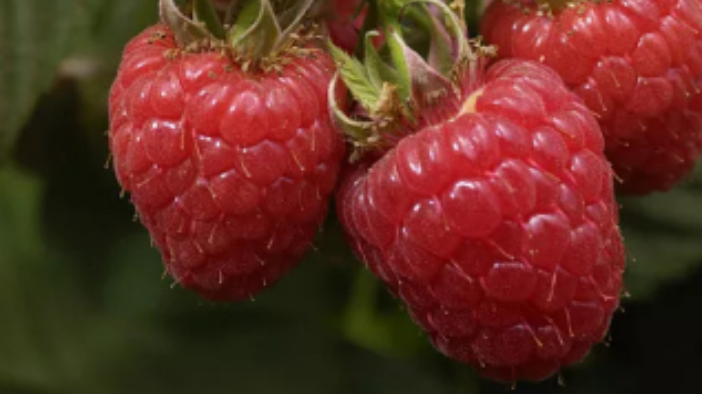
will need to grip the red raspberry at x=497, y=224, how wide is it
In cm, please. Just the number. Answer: 2.0
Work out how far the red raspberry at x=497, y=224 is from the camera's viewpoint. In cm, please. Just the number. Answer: 14.6
